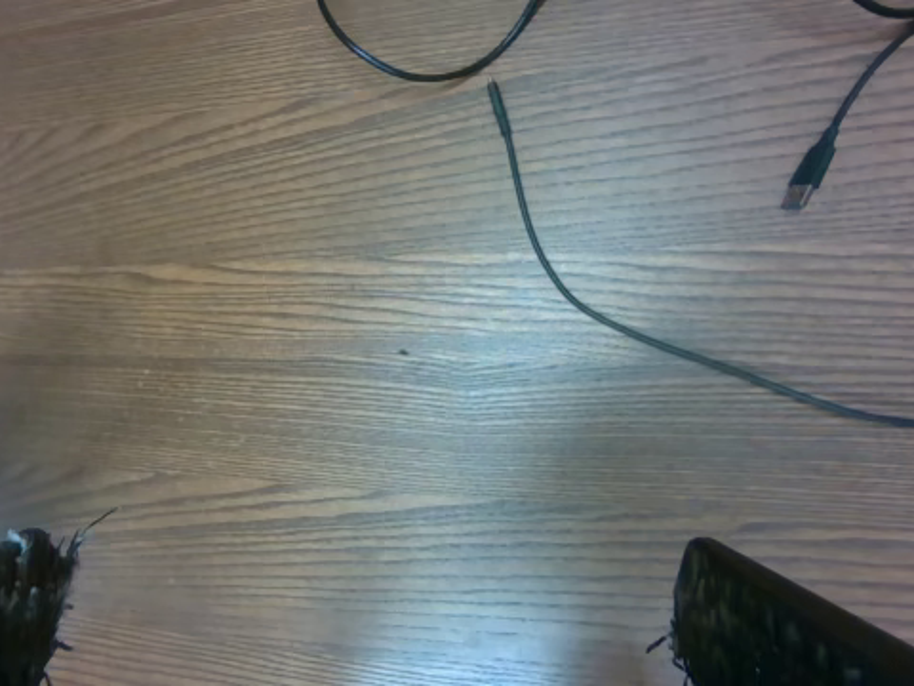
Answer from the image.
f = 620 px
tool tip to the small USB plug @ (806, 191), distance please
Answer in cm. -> 38.7 centimetres
